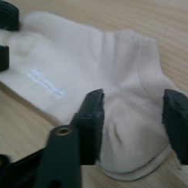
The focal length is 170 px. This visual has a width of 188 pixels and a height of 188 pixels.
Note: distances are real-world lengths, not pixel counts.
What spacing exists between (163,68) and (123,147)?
75 mm

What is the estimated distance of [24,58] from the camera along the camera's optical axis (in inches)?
6.46

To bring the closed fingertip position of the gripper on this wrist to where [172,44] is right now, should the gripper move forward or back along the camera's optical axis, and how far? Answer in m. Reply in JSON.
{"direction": "forward", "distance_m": 0.030}

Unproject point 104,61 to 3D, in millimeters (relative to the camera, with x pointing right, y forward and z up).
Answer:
(8, 128, 24)

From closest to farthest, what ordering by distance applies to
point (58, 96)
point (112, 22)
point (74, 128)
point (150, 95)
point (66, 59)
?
point (74, 128) < point (150, 95) < point (58, 96) < point (66, 59) < point (112, 22)

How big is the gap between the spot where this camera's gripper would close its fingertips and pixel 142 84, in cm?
1.6

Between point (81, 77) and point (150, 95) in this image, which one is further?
point (81, 77)

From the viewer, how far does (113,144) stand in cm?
9.3

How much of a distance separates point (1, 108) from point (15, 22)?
3.29 inches

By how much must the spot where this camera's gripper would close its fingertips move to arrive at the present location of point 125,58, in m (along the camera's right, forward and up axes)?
(-0.004, 0.009, 0.032)

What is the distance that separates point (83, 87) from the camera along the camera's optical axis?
12.1 centimetres

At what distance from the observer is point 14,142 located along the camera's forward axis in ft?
0.436

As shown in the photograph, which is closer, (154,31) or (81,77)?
(81,77)

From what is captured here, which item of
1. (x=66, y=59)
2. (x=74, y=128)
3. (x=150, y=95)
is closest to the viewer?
(x=74, y=128)

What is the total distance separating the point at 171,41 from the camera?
14.2cm

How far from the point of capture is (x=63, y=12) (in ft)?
0.640

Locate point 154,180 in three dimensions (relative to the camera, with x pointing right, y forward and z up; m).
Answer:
(0.036, 0.097, -0.052)

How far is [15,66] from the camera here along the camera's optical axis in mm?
158

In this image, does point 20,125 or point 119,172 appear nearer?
point 119,172

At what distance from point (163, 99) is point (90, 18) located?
131mm

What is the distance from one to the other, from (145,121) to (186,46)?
0.282ft

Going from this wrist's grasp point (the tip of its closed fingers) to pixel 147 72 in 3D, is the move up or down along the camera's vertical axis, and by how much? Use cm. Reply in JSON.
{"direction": "up", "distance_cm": 2.0}

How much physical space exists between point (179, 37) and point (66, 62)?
0.331 ft

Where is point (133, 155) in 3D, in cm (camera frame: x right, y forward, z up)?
(2.1, 8.7, -3.2)

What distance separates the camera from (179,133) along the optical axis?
0.229ft

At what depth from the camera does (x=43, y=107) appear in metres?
0.124

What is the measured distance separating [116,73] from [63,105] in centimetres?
4.2
